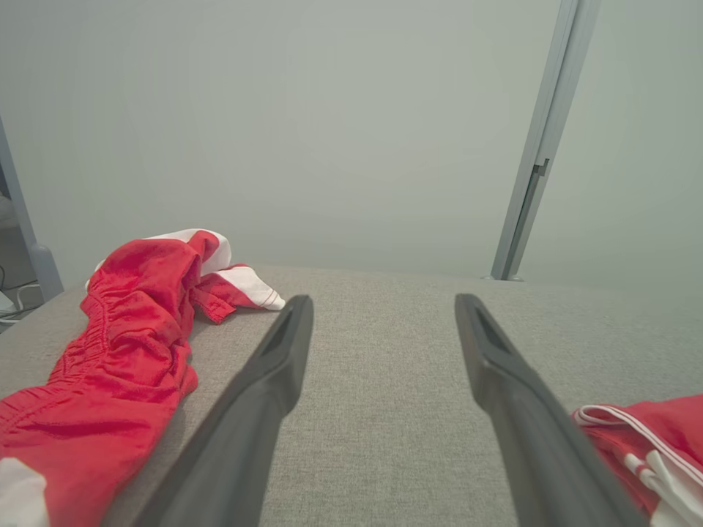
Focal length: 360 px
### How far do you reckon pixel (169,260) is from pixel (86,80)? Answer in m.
0.558 metres

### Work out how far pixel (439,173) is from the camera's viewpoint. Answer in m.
0.703 metres

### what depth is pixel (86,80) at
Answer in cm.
65.6 centimetres

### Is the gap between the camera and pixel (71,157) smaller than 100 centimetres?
yes

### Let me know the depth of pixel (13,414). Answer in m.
0.200 metres

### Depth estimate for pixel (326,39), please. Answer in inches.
24.1 inches

